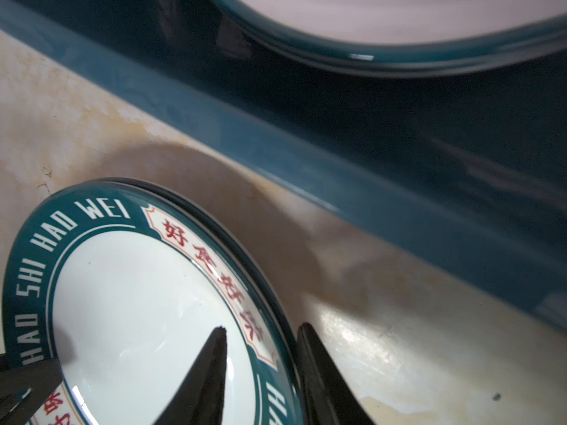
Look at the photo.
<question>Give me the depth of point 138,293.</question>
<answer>12.9 centimeters, roughly.</answer>
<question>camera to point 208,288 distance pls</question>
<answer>It's roughly 11.5 centimeters from the lens.</answer>
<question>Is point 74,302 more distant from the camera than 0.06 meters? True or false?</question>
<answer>true</answer>
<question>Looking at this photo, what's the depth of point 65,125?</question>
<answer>The camera is 14.6 centimeters from point 65,125.</answer>
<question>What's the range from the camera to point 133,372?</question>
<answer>14.3 centimeters, roughly.</answer>
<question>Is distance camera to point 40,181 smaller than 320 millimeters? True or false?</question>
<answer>true</answer>
